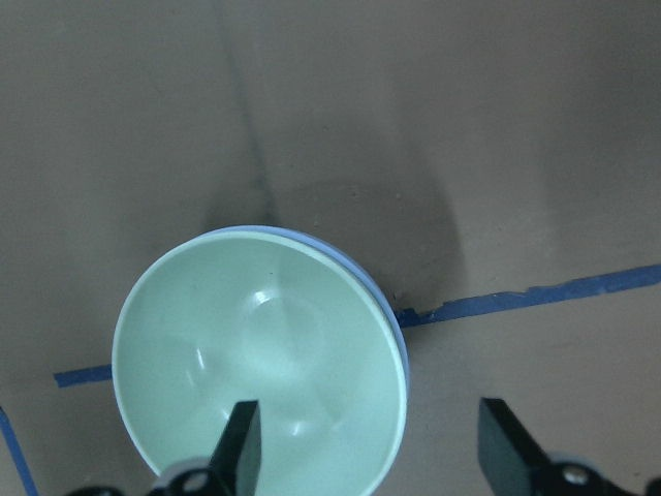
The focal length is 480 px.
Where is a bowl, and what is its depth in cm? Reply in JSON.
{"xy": [251, 312], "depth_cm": 25.9}
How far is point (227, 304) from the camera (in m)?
0.256
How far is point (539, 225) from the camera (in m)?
0.234
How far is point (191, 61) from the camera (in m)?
0.248
